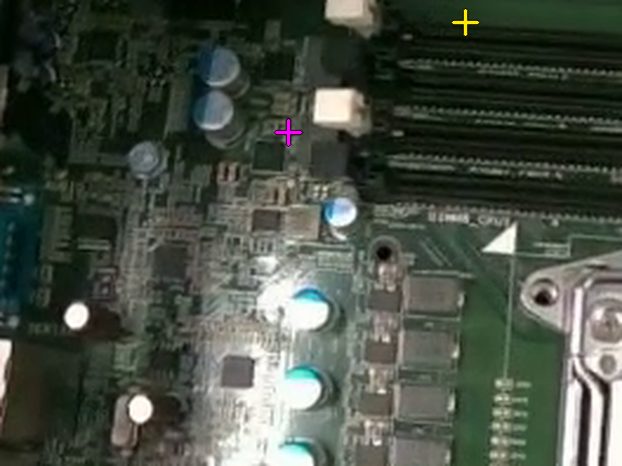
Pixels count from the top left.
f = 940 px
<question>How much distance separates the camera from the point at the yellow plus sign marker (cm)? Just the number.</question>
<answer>19.5</answer>
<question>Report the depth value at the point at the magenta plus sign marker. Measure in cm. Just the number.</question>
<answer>19.9</answer>
